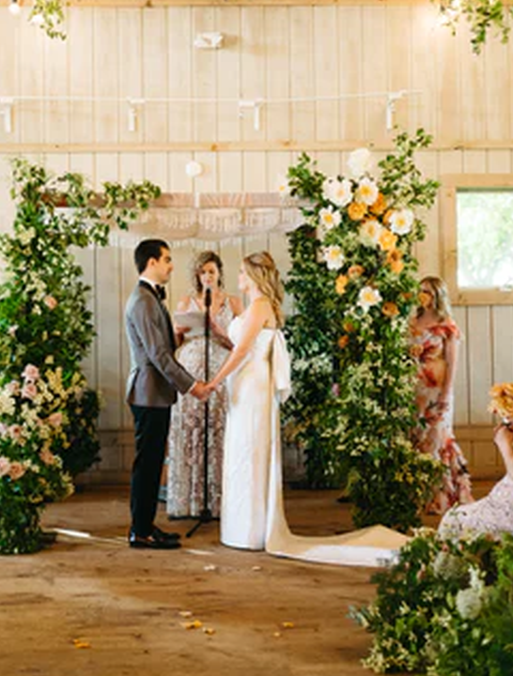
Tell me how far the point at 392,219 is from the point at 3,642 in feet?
10.9

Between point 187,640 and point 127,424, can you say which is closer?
point 187,640

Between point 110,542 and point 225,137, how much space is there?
11.6ft

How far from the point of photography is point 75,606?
4919mm

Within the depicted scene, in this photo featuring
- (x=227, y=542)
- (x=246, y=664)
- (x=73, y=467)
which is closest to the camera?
(x=246, y=664)

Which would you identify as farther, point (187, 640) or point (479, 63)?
point (479, 63)

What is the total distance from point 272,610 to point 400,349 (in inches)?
81.1

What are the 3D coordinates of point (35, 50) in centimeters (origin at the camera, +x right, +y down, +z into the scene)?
(-169, -219, 845)

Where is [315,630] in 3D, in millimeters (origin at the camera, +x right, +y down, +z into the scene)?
(229, 1148, 4571)

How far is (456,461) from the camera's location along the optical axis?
7.13m

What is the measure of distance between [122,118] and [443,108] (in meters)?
2.46

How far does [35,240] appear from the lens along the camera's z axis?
242 inches

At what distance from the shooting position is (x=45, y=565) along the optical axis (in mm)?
5713

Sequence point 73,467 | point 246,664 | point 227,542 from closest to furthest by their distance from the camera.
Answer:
point 246,664, point 227,542, point 73,467

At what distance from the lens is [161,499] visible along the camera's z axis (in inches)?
307

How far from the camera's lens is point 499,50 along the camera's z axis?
8.71 m

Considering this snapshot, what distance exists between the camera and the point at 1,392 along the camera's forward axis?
5960 mm

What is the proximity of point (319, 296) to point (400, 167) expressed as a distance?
3.77 ft

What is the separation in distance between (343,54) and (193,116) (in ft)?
4.11

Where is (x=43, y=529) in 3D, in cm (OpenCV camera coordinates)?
(-123, 110, 659)

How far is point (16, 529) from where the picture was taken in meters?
5.98

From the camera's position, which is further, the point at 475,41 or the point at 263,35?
the point at 263,35

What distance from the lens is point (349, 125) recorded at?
8629 mm
